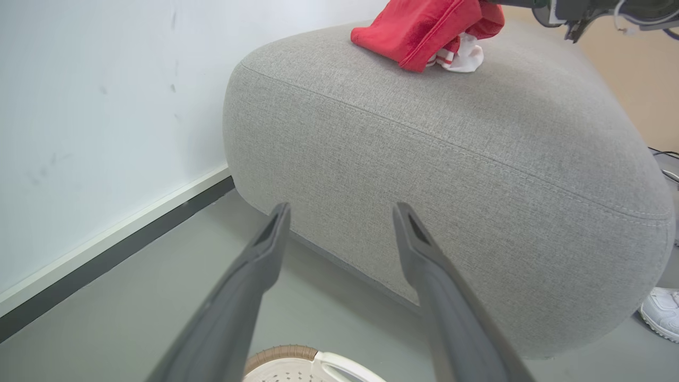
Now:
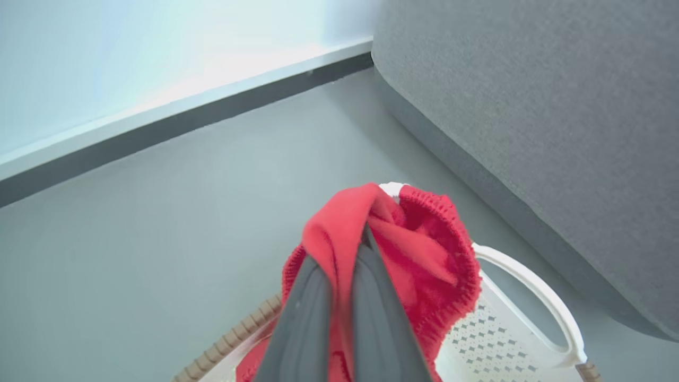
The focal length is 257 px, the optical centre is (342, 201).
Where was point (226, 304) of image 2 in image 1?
out of view
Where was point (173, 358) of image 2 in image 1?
out of view
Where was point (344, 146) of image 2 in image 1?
[231, 263]
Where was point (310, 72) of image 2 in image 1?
[185, 203]
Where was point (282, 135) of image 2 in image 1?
[166, 271]
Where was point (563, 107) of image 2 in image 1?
[361, 214]
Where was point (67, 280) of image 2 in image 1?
out of view
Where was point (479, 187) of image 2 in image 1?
[346, 275]
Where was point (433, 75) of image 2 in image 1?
[274, 199]
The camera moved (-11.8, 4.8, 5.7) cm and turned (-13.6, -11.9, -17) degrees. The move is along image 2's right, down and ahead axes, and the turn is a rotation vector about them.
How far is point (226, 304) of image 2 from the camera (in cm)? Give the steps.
In image 1: out of view, so can't triangulate
Depth ≈ 31.2 cm
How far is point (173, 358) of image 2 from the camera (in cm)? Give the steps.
In image 1: out of view, so can't triangulate
Depth ≈ 27.6 cm
